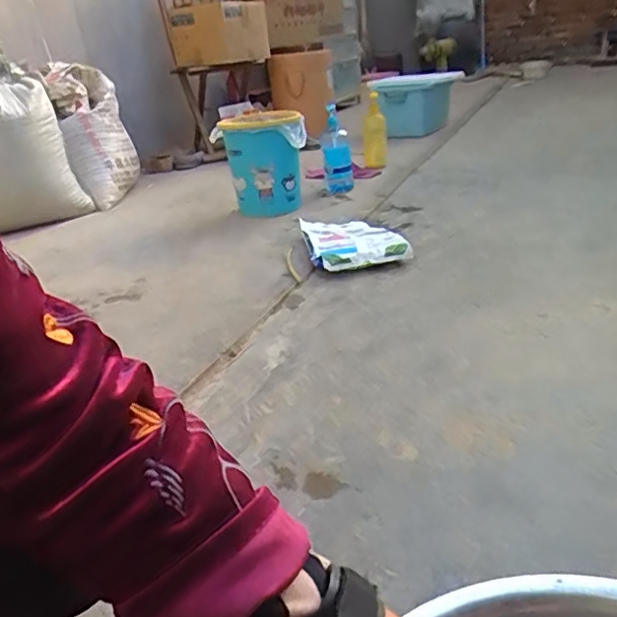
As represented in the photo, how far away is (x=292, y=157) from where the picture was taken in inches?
70.12

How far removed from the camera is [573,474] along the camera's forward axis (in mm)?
686

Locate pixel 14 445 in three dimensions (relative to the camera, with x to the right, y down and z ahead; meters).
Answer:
(-0.117, 0.054, 0.231)

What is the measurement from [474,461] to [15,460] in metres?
0.591

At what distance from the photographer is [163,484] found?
10.49 inches

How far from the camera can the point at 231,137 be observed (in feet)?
5.788

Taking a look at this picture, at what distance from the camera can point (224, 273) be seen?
134.6cm

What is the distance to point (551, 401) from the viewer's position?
814 mm

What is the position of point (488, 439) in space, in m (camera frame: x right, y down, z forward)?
(0.232, 0.169, 0.751)

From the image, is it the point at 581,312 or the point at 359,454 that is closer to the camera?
the point at 359,454

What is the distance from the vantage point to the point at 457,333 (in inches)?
39.23

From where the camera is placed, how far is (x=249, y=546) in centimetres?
27.3

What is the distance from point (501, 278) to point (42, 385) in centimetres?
109.9

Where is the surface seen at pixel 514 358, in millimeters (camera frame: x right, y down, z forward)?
(329, 80, 931)

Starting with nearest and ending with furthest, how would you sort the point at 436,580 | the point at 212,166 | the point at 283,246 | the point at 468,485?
1. the point at 436,580
2. the point at 468,485
3. the point at 283,246
4. the point at 212,166

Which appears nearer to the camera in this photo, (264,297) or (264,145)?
(264,297)

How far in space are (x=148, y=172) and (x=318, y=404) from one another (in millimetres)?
2197

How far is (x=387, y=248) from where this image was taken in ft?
4.405

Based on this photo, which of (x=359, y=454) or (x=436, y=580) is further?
(x=359, y=454)

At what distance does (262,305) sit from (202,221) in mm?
831

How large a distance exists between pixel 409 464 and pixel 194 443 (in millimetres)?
475

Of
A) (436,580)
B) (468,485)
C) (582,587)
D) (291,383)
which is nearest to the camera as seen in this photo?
(582,587)

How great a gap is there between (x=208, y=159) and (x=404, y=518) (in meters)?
2.474
